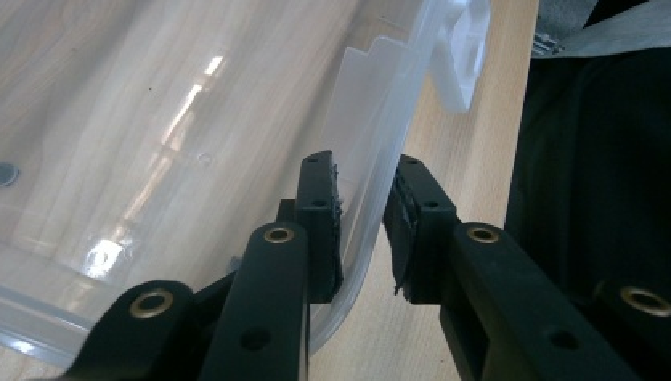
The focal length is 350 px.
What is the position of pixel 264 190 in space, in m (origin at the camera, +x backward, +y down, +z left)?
(-0.183, 0.000, 0.037)

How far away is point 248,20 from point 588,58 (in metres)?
0.28

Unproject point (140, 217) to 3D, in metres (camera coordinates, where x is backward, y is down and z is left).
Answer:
(-0.167, 0.013, 0.094)

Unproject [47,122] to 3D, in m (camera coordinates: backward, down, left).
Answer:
(-0.174, -0.034, 0.146)

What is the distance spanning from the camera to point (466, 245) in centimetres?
7.1

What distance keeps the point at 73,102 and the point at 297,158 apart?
121mm

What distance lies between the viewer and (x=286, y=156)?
19.2 cm

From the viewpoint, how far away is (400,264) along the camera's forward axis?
0.09 m

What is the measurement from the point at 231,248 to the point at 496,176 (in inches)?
6.30

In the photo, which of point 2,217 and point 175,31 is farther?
point 175,31

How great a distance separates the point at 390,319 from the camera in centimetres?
17.3

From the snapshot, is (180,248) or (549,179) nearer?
(180,248)

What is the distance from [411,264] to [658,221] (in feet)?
0.62

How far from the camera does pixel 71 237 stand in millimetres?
159

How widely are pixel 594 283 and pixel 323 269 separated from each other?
18.9 centimetres

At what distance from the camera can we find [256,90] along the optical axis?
20.2cm

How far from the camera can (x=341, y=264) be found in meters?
0.08

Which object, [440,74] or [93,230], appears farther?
[93,230]

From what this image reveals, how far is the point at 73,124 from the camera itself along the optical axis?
17.6 cm

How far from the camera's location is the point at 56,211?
16.1 cm

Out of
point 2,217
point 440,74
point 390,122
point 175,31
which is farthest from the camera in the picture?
point 175,31

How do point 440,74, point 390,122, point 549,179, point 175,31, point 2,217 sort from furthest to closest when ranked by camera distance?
point 549,179
point 175,31
point 2,217
point 440,74
point 390,122

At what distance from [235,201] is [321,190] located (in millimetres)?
104
